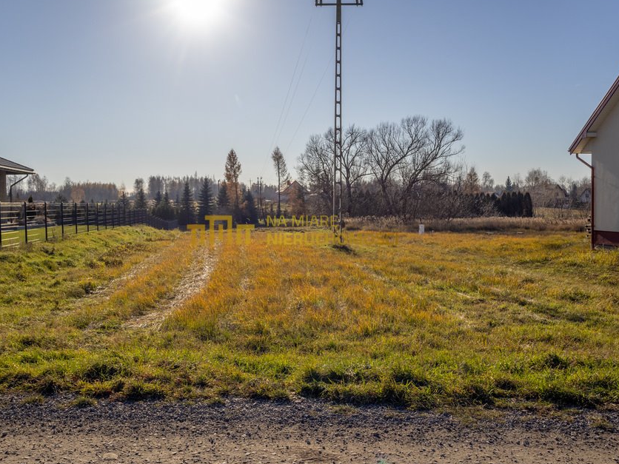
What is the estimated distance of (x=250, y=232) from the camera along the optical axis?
36.4m

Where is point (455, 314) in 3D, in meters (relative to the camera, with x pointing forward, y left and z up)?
(8.65, -2.88, -1.62)

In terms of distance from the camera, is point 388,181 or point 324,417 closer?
point 324,417

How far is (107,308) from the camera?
861cm

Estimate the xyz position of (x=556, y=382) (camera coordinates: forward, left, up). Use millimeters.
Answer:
(4905, -2732, -1666)

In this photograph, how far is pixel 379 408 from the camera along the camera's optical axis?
4374 millimetres

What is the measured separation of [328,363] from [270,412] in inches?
52.2

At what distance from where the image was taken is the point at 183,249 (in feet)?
69.1

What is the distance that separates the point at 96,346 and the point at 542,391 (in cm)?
590

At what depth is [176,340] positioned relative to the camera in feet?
21.7

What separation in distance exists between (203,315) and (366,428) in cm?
463

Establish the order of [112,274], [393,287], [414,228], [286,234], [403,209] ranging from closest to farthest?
[393,287] < [112,274] < [286,234] < [414,228] < [403,209]

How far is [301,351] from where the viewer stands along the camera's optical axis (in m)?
6.23

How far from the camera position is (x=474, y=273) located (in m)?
13.6

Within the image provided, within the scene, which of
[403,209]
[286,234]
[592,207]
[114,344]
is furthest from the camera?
[403,209]

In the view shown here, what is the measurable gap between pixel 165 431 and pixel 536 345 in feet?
17.7

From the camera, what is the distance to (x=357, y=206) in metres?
60.3

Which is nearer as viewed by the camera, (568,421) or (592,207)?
(568,421)

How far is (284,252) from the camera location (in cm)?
1882

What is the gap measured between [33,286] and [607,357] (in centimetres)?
1213

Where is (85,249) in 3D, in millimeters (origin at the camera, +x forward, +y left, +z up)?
(17901, 9488, -750)

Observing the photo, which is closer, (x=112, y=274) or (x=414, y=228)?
(x=112, y=274)

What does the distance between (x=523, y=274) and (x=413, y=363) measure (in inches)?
400
